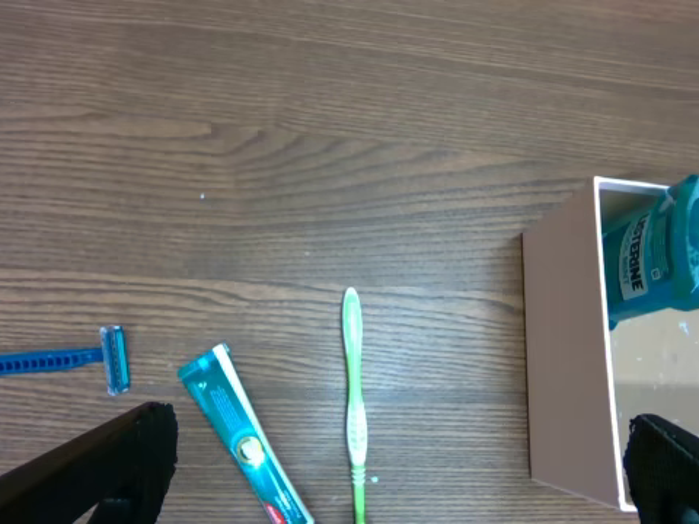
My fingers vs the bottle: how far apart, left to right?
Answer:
right by 0.150 m
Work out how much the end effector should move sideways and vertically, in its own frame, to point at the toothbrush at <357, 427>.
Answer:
left by 0.027 m, then down by 0.160 m
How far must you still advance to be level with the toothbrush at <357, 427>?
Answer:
0.160 m
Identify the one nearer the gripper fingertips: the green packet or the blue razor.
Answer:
the green packet
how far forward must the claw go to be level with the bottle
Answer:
0.163 m
